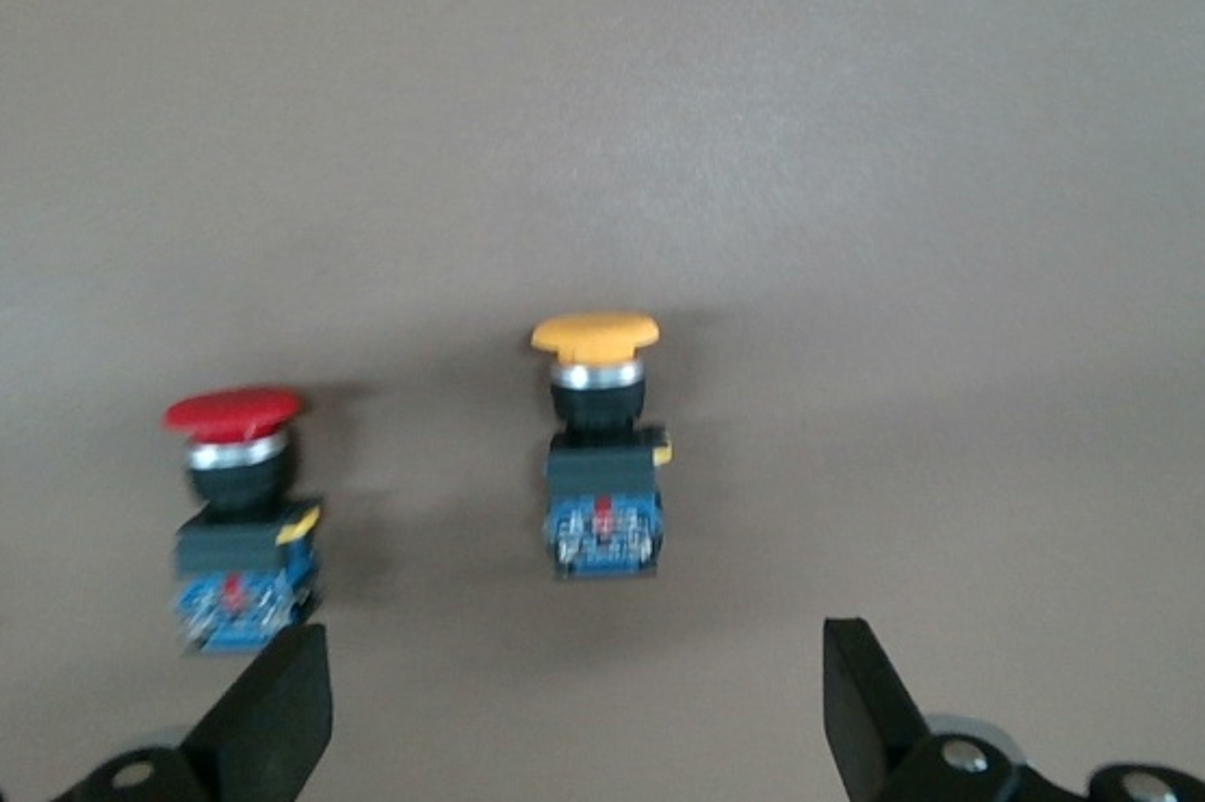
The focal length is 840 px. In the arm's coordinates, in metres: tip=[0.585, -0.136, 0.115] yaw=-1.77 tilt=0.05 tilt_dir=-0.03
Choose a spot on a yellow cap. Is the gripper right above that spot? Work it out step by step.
Yellow cap: pixel (599, 339)
Going straight down, the gripper lands at: (595, 503)
Offset right in the image ≈ 0.002 m
Offset up in the image ≈ 0.050 m
Image right, in the arm's axes = (cos(yaw), sin(yaw)) = (cos(-1.77), sin(-1.77)) = (-0.198, -0.980)
Image up, in the arm's axes = (-sin(yaw), cos(yaw)) = (0.980, -0.198)
Move = offset right · image right + offset up · image up = 0.002 · (-0.198, -0.980) + 0.050 · (0.980, -0.198) = (0.049, -0.012) m
New position = tip + move = (0.585, -0.136) + (0.049, -0.012) = (0.634, -0.148) m
Distance to move = √(0.049² + (-0.012)²) = 0.050 m
Lined up (within 0.02 m)? 0.050 ≥ 0.02, so no
